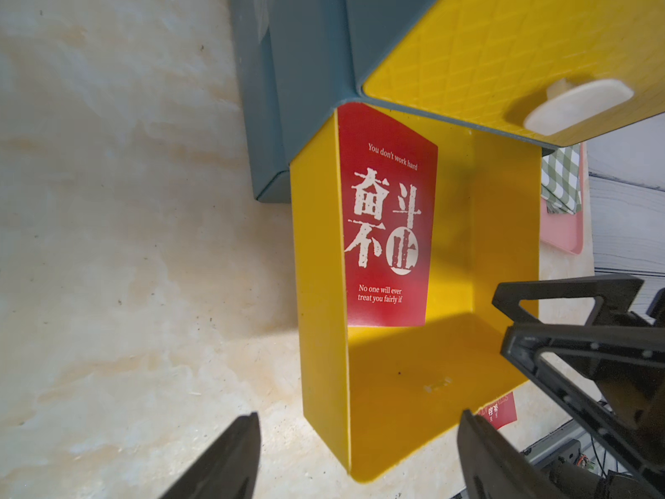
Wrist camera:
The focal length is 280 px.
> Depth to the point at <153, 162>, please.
~20.5cm
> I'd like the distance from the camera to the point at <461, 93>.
~11.3cm
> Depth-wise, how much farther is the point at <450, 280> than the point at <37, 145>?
~6.3cm
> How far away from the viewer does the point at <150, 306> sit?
~19.6cm
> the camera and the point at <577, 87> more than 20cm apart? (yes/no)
no
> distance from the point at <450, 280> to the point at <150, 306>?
~23.2cm
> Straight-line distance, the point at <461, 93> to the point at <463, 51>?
~2.5cm
